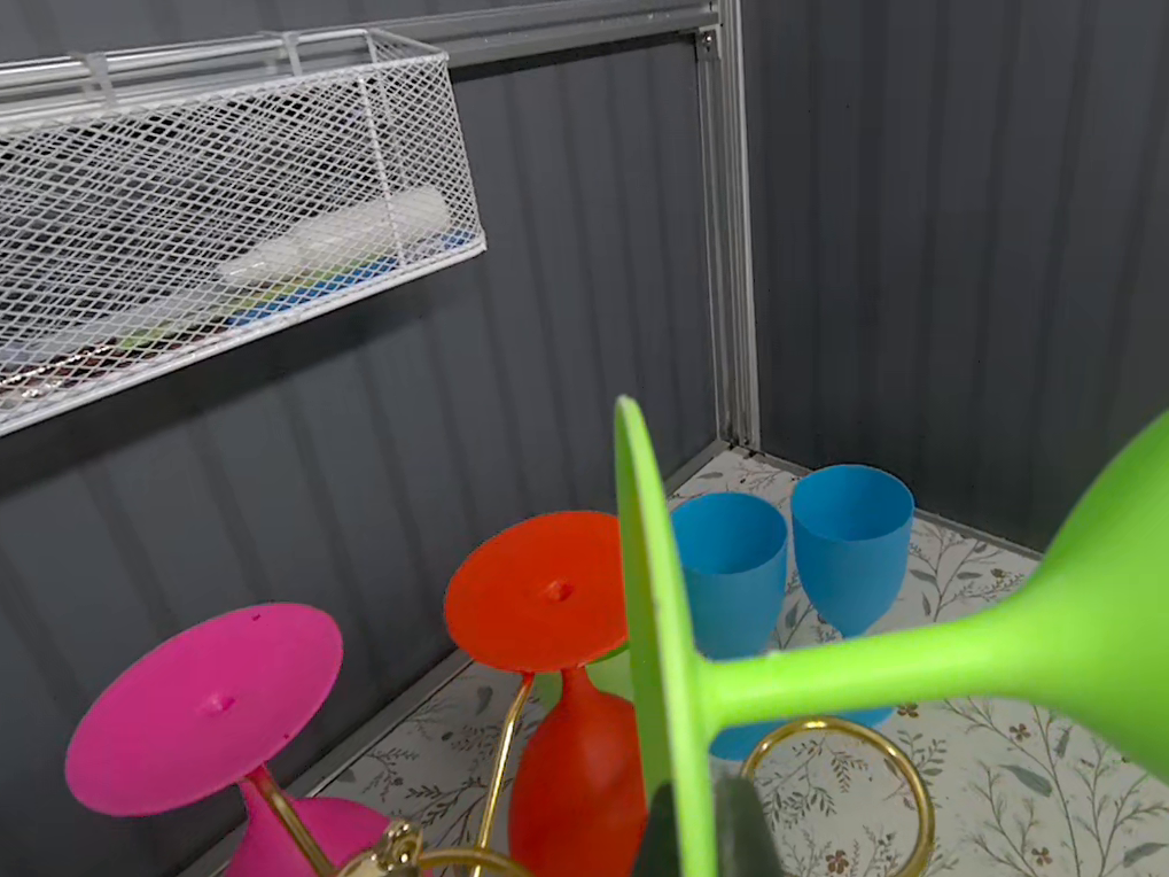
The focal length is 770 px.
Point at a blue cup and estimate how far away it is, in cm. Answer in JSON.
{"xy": [848, 501], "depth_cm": 56.8}
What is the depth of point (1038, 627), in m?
0.092
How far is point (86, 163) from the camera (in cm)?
33.0
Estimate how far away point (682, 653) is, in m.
0.079
